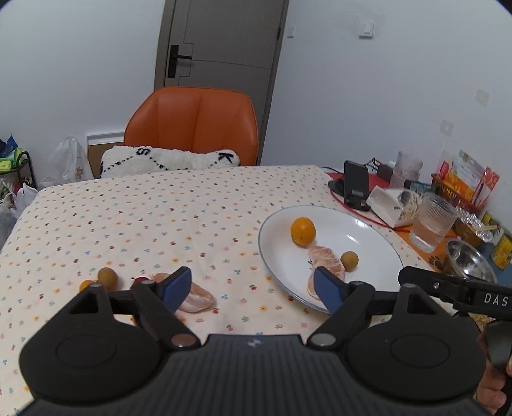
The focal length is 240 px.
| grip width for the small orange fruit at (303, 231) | 35 mm. |
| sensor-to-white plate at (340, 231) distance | 361 mm. |
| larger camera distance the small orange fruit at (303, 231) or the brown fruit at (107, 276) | The small orange fruit. |
